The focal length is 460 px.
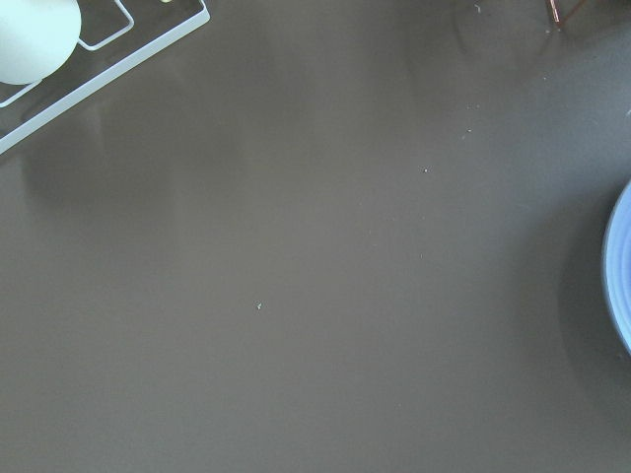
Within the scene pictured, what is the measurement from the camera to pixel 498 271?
36.3 centimetres

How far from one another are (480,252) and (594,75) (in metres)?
0.178

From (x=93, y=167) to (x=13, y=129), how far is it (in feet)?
0.247

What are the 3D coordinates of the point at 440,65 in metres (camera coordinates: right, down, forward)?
(0.103, -0.145, 0.381)

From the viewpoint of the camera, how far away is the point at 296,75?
0.383 meters

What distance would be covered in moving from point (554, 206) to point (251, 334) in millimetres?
262

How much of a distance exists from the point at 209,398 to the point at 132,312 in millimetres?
91

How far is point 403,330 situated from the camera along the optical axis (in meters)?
0.359

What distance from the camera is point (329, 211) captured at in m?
0.370

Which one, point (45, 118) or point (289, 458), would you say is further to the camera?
point (45, 118)

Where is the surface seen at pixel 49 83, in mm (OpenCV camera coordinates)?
(-223, -131, 383)

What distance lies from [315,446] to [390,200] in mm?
201

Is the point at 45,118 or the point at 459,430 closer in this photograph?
the point at 459,430

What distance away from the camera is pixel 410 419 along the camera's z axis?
0.352m

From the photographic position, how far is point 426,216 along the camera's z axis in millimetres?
368

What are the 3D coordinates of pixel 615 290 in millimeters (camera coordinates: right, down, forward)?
(223, 38, 340)

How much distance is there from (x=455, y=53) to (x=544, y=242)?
0.172 metres

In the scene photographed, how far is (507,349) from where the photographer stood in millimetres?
357

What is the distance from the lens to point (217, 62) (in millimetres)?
385

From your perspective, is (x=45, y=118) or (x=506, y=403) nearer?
(x=506, y=403)

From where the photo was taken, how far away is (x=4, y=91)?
37.8 cm
